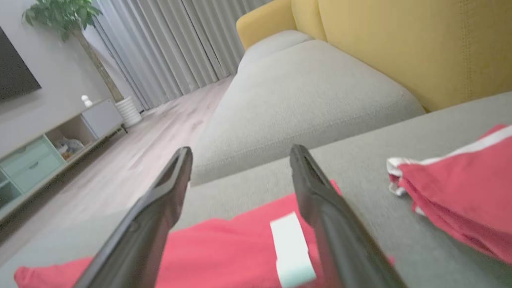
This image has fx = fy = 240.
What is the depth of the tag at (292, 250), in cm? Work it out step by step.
Physical span ≈ 2.5 cm
Edges: (276, 255), (307, 246)
Apparent span = √((307 − 276)² + (255 − 246)²) = 32 px
Distance = focal length × physical span ÷ apparent span = 240 × 2.5 ÷ 32 = 18.8 cm
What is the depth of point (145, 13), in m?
3.397
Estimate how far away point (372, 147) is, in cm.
32.2
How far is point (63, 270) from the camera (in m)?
0.288
